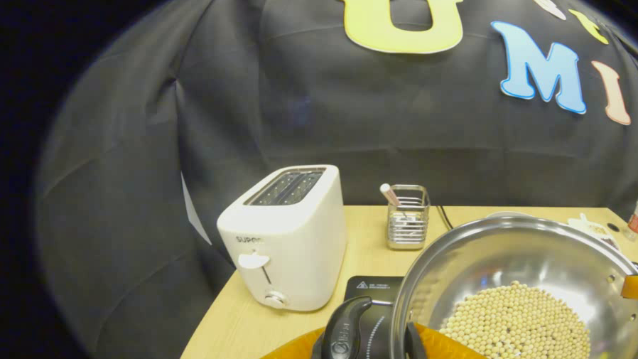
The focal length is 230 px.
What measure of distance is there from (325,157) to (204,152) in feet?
1.22

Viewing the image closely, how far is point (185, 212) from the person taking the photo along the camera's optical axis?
59.1 cm

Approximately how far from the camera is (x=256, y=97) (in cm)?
56.9

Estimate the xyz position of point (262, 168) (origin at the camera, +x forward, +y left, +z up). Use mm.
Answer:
(644, 164, 41)

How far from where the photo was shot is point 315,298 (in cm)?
26.7

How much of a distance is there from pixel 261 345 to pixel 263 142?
1.750ft

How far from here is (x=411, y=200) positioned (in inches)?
17.67

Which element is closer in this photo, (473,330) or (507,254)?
(473,330)

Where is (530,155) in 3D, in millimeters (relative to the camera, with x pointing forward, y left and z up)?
(441, -587, 115)

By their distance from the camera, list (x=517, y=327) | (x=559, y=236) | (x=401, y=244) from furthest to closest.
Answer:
(x=401, y=244), (x=559, y=236), (x=517, y=327)

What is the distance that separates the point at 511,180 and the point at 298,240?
2.071ft

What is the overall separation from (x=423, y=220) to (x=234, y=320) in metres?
0.39

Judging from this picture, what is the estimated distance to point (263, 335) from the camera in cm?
24.1

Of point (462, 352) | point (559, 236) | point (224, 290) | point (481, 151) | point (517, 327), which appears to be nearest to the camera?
point (462, 352)

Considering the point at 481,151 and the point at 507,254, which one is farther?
the point at 481,151

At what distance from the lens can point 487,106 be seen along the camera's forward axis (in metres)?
0.45

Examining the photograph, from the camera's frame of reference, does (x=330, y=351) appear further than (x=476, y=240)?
No

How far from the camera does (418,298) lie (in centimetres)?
14.7

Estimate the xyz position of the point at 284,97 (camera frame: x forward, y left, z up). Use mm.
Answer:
(559, 99, 245)

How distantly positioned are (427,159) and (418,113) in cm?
14.1

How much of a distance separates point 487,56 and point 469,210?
0.50 m

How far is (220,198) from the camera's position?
682 millimetres

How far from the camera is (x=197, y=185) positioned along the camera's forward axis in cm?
66.9
